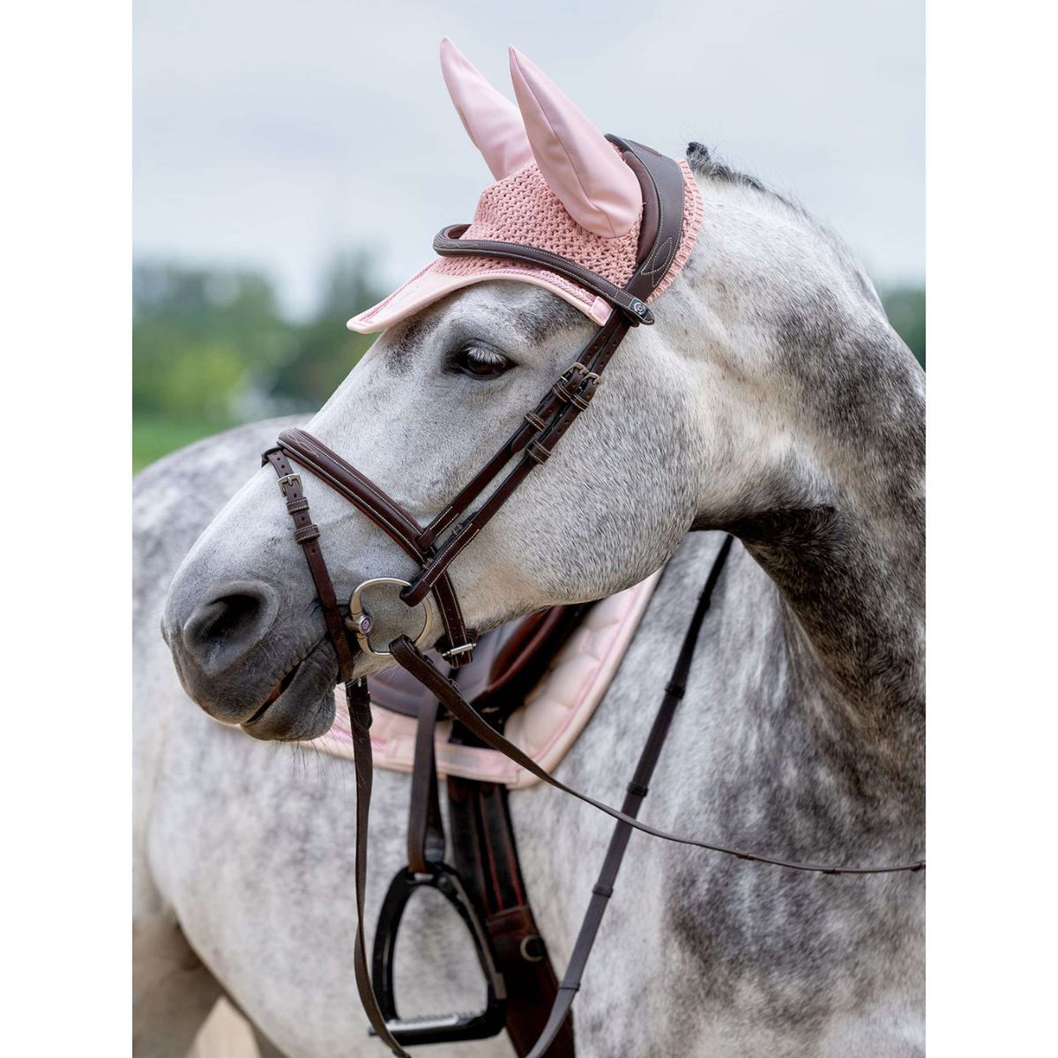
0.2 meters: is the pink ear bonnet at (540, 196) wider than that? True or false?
true
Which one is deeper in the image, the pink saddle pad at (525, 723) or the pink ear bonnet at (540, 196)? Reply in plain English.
The pink saddle pad.
